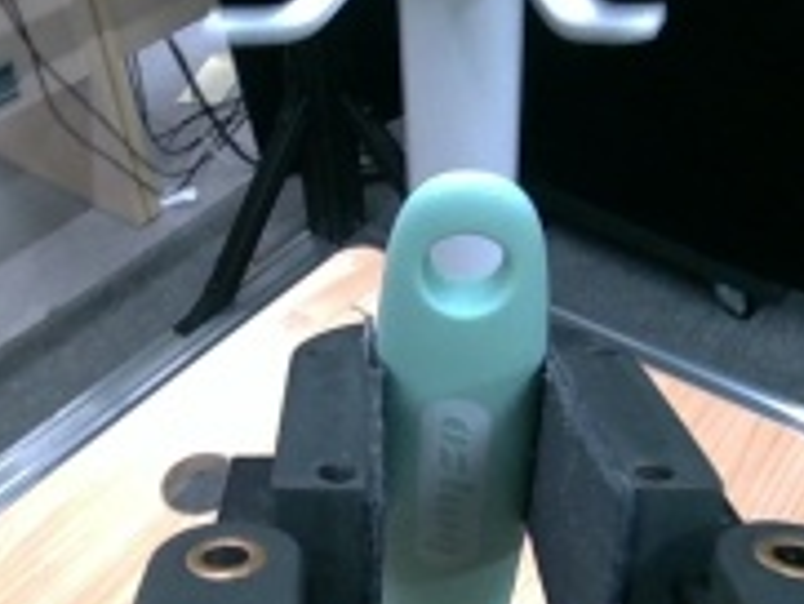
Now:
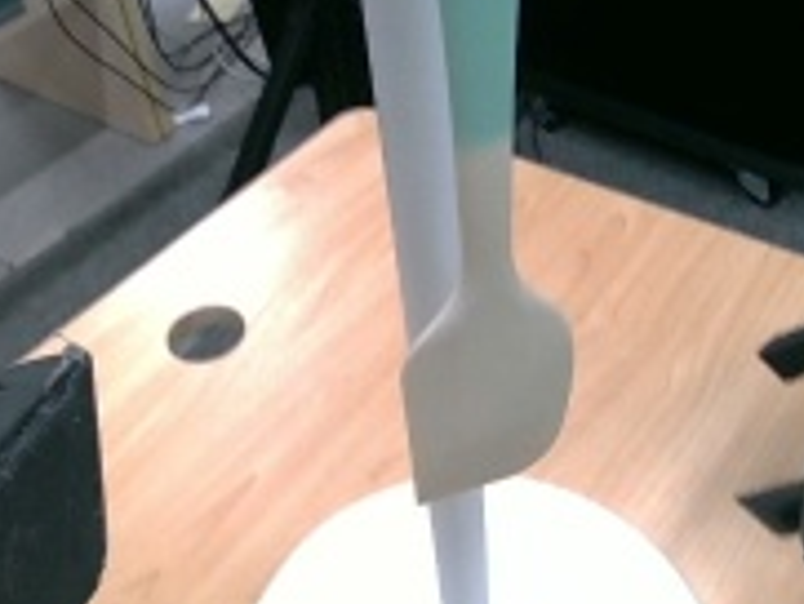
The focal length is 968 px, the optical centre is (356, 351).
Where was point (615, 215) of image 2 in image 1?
hidden
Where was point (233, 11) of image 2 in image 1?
[222, 94]
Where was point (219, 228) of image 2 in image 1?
[215, 366]
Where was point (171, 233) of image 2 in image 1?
[153, 319]
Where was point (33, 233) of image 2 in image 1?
[14, 312]
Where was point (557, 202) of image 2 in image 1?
hidden
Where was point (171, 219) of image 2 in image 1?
[153, 305]
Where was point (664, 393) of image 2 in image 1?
hidden
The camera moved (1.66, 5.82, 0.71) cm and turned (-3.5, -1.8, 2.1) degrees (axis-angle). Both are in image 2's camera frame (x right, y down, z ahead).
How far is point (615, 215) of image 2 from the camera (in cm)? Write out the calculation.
In image 1: hidden, so can't triangulate
Estimated depth: about 62.2 cm
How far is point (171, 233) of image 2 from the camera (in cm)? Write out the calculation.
In image 1: (153, 319)
Lens distortion: small
With the camera's turn undone = (153, 319) rotated by (3.5, 1.8, -2.1) degrees = (182, 267)
Disparity in y = 267 - 233 = 34 px
Pixels from centre = 267 - 351 = -84 px
Depth = (focal length * move down - pixels from centre * move ahead) / disparity = (968 * 5.82 - (-84) * 0.71) / 34 = (5633.76 - (-59.64)) / 34 = 5693.4 / 34 = 167.5 cm
